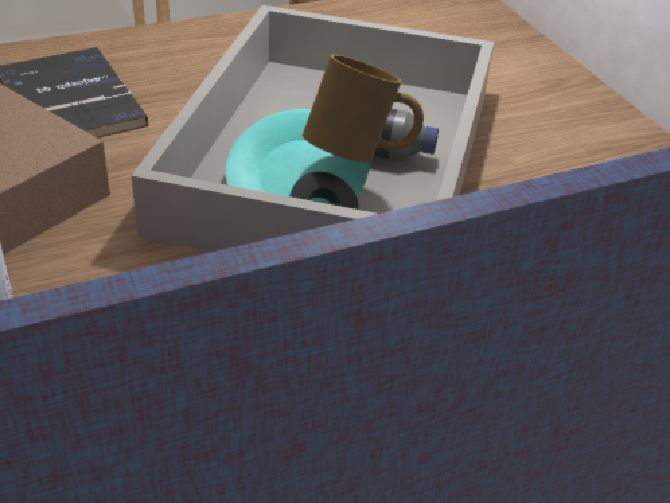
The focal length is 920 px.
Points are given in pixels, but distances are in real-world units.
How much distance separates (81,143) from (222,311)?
1.747 ft

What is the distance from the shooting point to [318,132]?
3.011 ft

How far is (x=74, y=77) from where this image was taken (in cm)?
113.5

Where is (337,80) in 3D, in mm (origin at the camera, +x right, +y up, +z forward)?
(2, 168, 900)

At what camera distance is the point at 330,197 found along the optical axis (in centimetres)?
93.2

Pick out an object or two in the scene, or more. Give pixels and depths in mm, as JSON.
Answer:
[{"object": "book", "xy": [77, 90], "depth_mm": 1110}, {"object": "mug", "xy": [357, 110], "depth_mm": 901}]

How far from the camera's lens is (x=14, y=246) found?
902 millimetres

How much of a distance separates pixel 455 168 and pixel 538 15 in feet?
1.689

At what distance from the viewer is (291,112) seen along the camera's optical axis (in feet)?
3.322

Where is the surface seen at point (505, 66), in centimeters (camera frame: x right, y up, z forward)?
(23.1, 25.1, 123.9)

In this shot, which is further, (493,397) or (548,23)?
(548,23)

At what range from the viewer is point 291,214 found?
2.814ft

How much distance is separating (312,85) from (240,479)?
716 millimetres

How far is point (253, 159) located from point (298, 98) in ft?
0.587

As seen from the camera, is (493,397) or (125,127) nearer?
(493,397)

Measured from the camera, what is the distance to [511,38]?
4.283 ft

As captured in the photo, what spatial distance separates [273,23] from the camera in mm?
1175

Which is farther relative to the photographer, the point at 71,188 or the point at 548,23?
the point at 548,23
